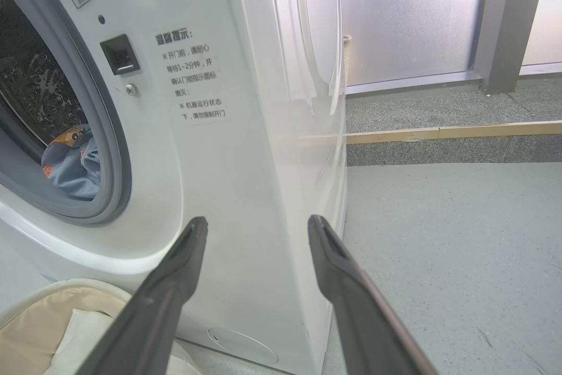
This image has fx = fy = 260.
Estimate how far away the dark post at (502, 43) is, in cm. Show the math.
True span ≈ 12.9 cm
Edges: (477, 37), (525, 50)
Span in pixels = √((525 − 477)² + (50 − 37)²) = 50 px
Distance = focal length × true span ÷ span in pixels = 260 × 12.9 ÷ 50 = 67.1 cm
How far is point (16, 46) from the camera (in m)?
0.398
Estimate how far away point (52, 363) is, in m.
0.399
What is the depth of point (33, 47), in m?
0.440
